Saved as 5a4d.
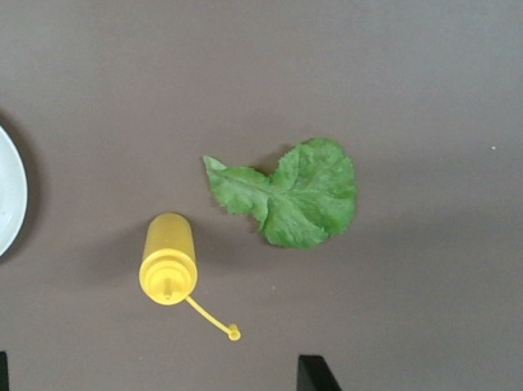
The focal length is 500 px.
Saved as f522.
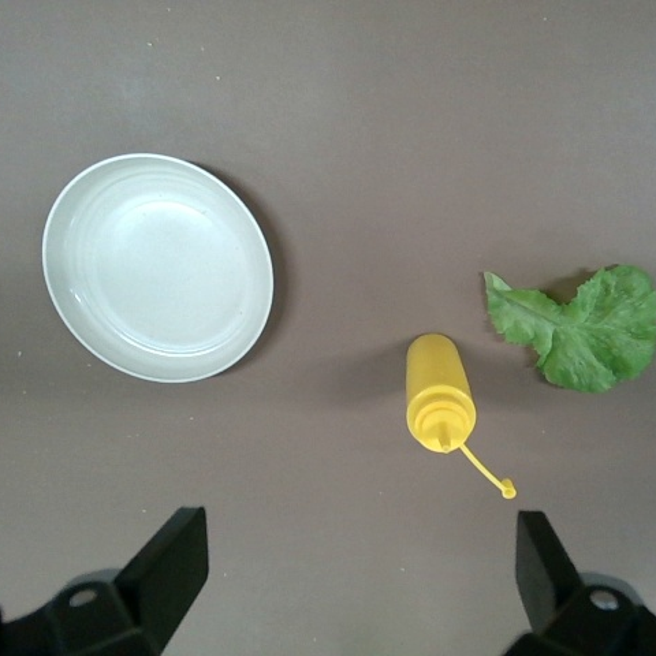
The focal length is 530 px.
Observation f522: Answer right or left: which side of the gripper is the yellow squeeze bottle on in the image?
Right.
